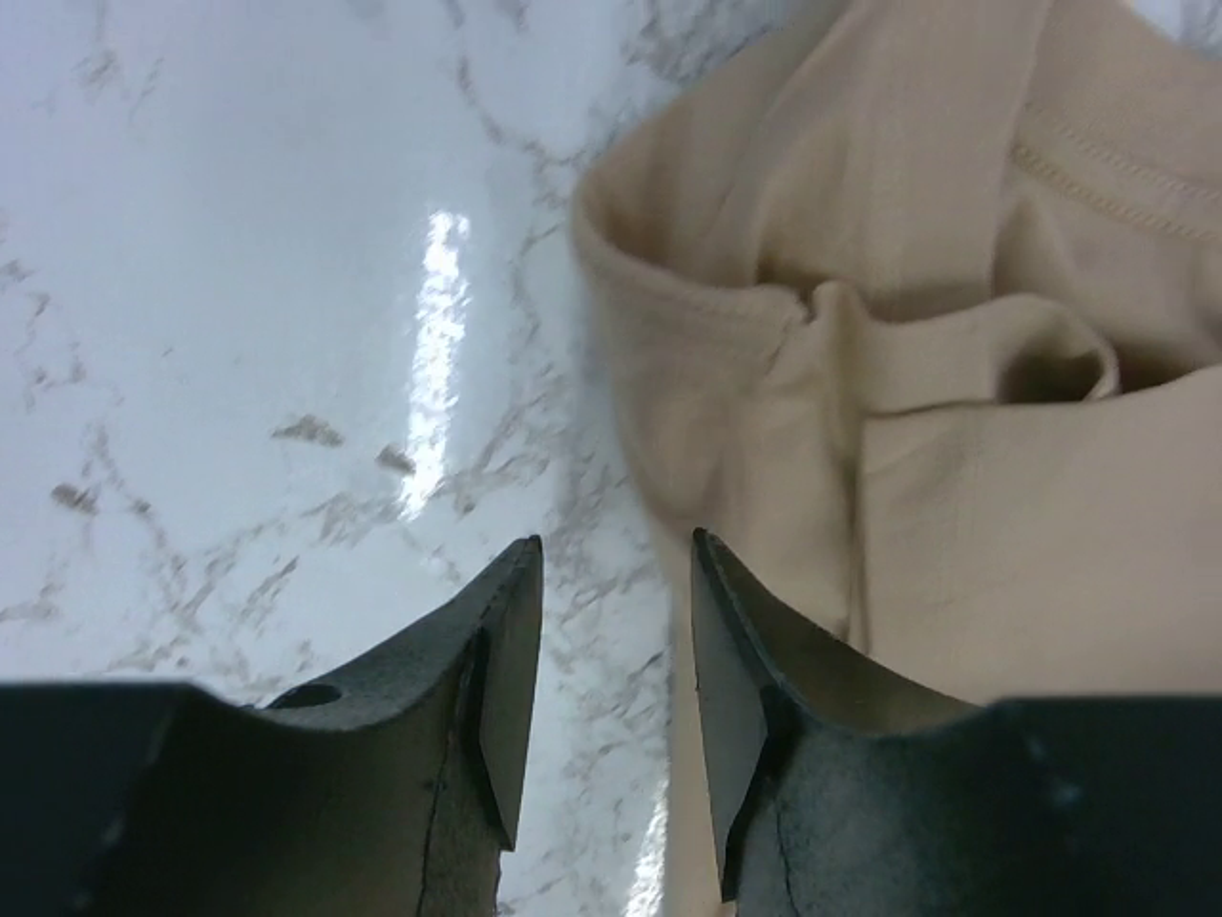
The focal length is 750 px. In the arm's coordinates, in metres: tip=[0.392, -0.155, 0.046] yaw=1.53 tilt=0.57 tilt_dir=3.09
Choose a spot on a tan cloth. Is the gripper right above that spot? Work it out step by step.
Tan cloth: pixel (898, 262)
Spot straight below the gripper: (614, 499)
Gap right in the picture: about 0.053 m
Gap up in the picture: about 0.055 m
Picture right, in the arm's axes = (cos(yaw), sin(yaw)) = (cos(1.53), sin(1.53)) = (0.041, 0.999)
Picture up, in the arm's axes = (-sin(yaw), cos(yaw)) = (-0.999, 0.041)
Move = gap right * picture right + gap up * picture up = 0.053 * (0.041, 0.999) + 0.055 * (-0.999, 0.041) = (-0.053, 0.055) m
New position = tip + move = (0.392, -0.155) + (-0.053, 0.055) = (0.339, -0.100) m
Distance to move = sqrt((-0.053)^2 + 0.055^2) = 0.076 m
Lined up (within 0.02 m)? 0.076 >= 0.02, so no
